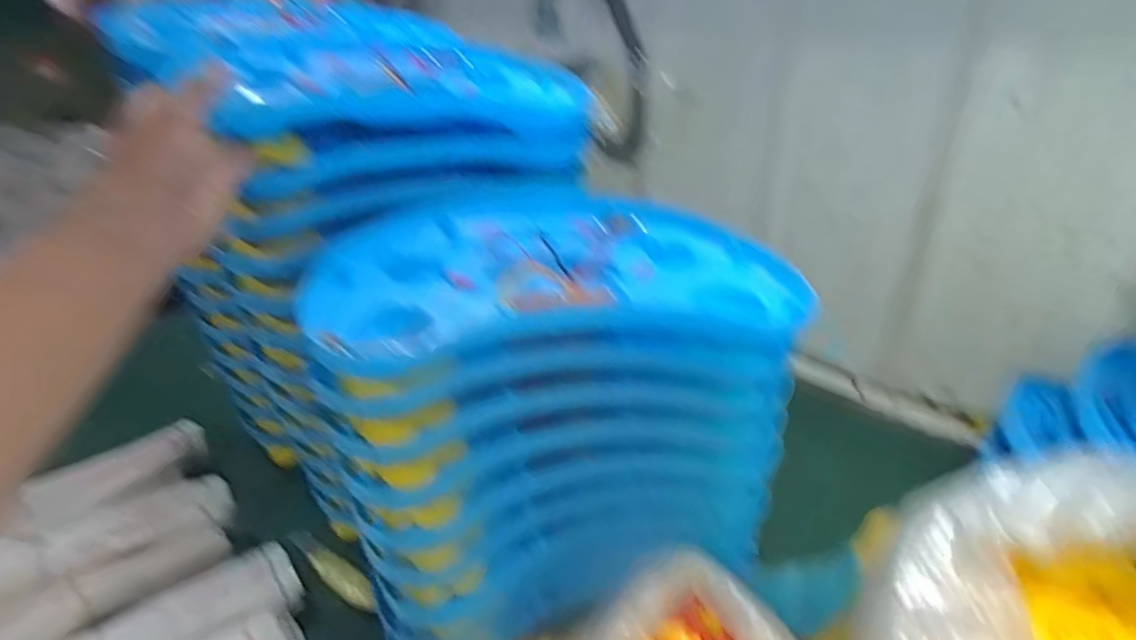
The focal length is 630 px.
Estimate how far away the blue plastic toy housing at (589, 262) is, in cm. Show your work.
Edges: (295, 305), (815, 292)
True size ≈ 40.5 cm
Size in the image = √((815 − 295)² + (305 − 292)²) = 520 px
Depth = focal length × true size ÷ size in the image = 630 × 40.5 ÷ 520 = 49.1 cm
